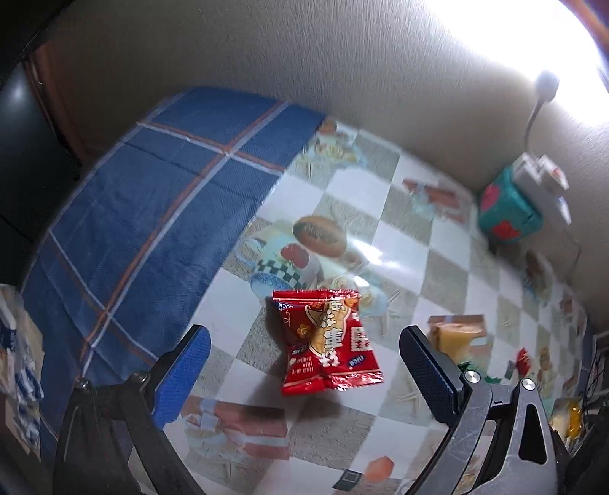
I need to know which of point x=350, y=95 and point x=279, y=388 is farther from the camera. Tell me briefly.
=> Probably point x=350, y=95.
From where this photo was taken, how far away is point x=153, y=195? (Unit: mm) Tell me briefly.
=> 219 mm or so.
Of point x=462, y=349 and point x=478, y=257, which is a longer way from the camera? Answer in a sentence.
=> I think point x=478, y=257.
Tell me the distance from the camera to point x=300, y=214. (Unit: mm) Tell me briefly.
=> Approximately 230 mm.
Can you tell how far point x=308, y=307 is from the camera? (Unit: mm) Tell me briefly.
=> 171 mm or so.
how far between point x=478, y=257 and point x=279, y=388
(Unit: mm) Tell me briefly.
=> About 282 mm, straight-line.
